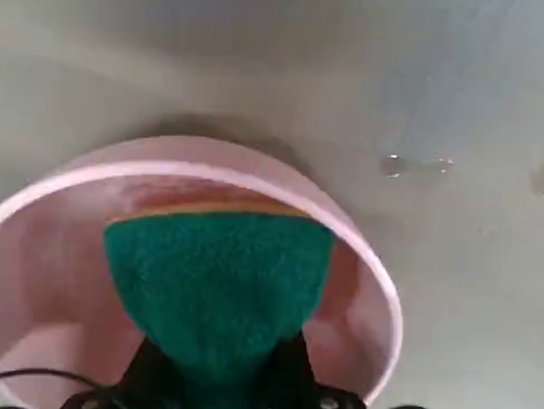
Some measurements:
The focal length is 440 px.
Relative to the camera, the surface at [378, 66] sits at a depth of 14.1 centimeters.
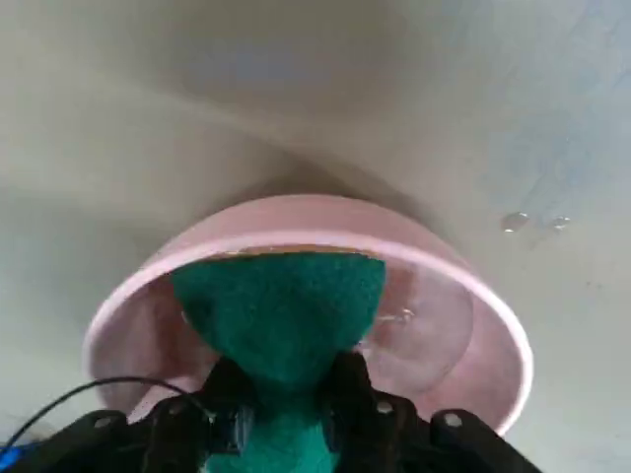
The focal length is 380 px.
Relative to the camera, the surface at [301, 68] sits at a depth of 11.5 centimeters.
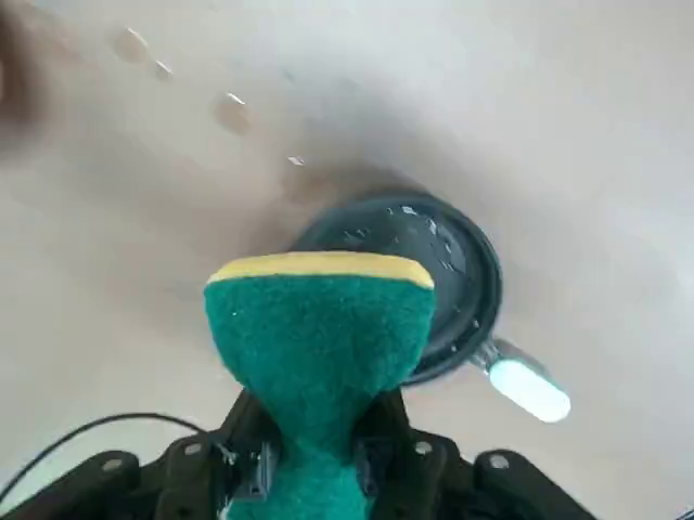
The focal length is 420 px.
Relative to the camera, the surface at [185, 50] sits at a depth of 26.5 centimeters.
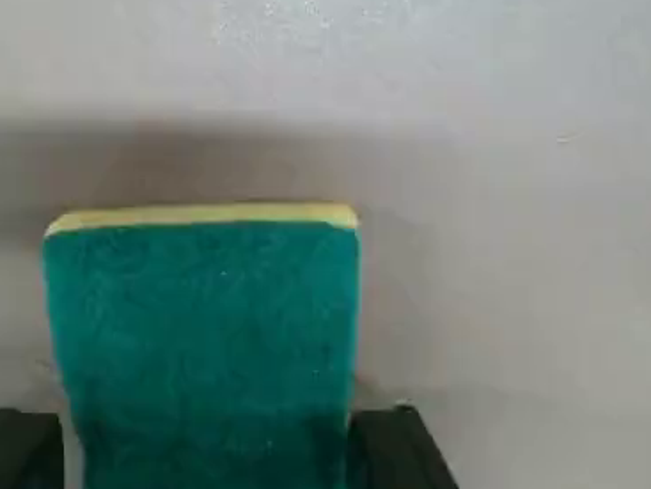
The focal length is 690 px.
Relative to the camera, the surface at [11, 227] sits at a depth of 16.0 centimeters.
